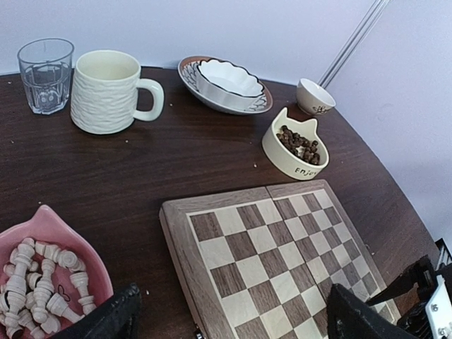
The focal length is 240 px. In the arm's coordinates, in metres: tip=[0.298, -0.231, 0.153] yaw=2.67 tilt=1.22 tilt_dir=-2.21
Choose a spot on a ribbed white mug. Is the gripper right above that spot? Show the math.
Ribbed white mug: pixel (107, 82)
Where the gripper would land: (174, 329)
Error right in the picture: about -0.139 m
Error up in the picture: about 0.216 m
Picture right, in the arm's axes = (cos(yaw), sin(yaw)) = (cos(2.67), sin(2.67)) = (-0.891, 0.454)
Picture up, in the arm's axes = (-sin(yaw), cos(yaw)) = (-0.454, -0.891)
Move = error right * picture right + error up * picture up = -0.139 * (-0.891, 0.454) + 0.216 * (-0.454, -0.891) = (0.026, -0.256) m
Target = tip + move = (0.298, -0.231) + (0.026, -0.256) = (0.324, -0.487) m
Distance to move = sqrt(0.026^2 + (-0.256)^2) = 0.257 m
Lined up (within 0.02 m)? 0.257 >= 0.02, so no
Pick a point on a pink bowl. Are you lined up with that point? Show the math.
Pink bowl: pixel (46, 226)
Where the gripper would land: (174, 329)
Error right in the picture: about -0.132 m
Error up in the picture: about 0.050 m
Picture right, in the arm's axes = (cos(yaw), sin(yaw)) = (cos(2.67), sin(2.67)) = (-0.891, 0.454)
Picture up, in the arm's axes = (-sin(yaw), cos(yaw)) = (-0.454, -0.891)
Move = error right * picture right + error up * picture up = -0.132 * (-0.891, 0.454) + 0.050 * (-0.454, -0.891) = (0.095, -0.104) m
Target = tip + move = (0.298, -0.231) + (0.095, -0.104) = (0.393, -0.335) m
Distance to move = sqrt(0.095^2 + (-0.104)^2) = 0.141 m
Lined up (within 0.02 m)? 0.141 >= 0.02, so no
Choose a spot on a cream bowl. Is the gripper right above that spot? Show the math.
Cream bowl: pixel (291, 165)
Where the gripper would land: (174, 329)
Error right in the picture: about 0.150 m
Error up in the picture: about 0.254 m
Picture right, in the arm's axes = (cos(yaw), sin(yaw)) = (cos(2.67), sin(2.67)) = (-0.891, 0.454)
Picture up, in the arm's axes = (-sin(yaw), cos(yaw)) = (-0.454, -0.891)
Move = error right * picture right + error up * picture up = 0.150 * (-0.891, 0.454) + 0.254 * (-0.454, -0.891) = (-0.249, -0.158) m
Target = tip + move = (0.298, -0.231) + (-0.249, -0.158) = (0.049, -0.389) m
Distance to move = sqrt((-0.249)^2 + (-0.158)^2) = 0.295 m
Lined up (within 0.02 m)? 0.295 >= 0.02, so no
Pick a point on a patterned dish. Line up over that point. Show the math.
Patterned dish: pixel (187, 66)
Where the gripper would land: (174, 329)
Error right in the picture: about -0.062 m (measured in the arm's xy plane; from this camera angle, the point appears right of the landing spot)
Error up in the picture: about 0.422 m
Picture right, in the arm's axes = (cos(yaw), sin(yaw)) = (cos(2.67), sin(2.67)) = (-0.891, 0.454)
Picture up, in the arm's axes = (-sin(yaw), cos(yaw)) = (-0.454, -0.891)
Move = error right * picture right + error up * picture up = -0.062 * (-0.891, 0.454) + 0.422 * (-0.454, -0.891) = (-0.136, -0.404) m
Target = tip + move = (0.298, -0.231) + (-0.136, -0.404) = (0.162, -0.635) m
Distance to move = sqrt((-0.136)^2 + (-0.404)^2) = 0.426 m
Lined up before the move (within 0.02 m)? 0.426 >= 0.02, so no
